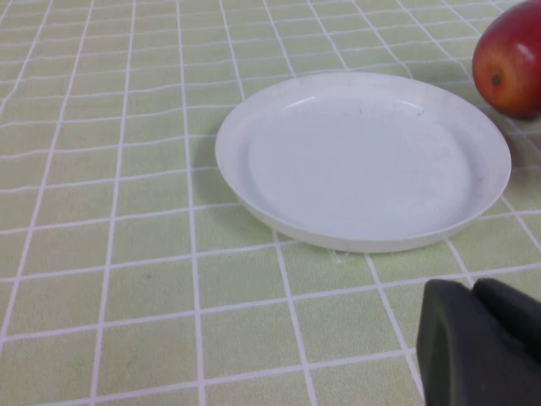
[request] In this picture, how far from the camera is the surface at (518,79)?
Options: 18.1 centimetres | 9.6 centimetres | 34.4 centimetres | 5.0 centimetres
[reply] 34.4 centimetres
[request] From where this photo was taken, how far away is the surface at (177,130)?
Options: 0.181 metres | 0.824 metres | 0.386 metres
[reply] 0.386 metres
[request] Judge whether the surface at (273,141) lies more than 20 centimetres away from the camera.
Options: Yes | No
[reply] Yes
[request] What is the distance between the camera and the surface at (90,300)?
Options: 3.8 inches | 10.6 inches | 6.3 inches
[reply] 10.6 inches
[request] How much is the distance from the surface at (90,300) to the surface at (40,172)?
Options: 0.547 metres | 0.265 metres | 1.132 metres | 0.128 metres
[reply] 0.128 metres
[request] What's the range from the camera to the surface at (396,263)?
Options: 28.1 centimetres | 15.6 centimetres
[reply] 28.1 centimetres
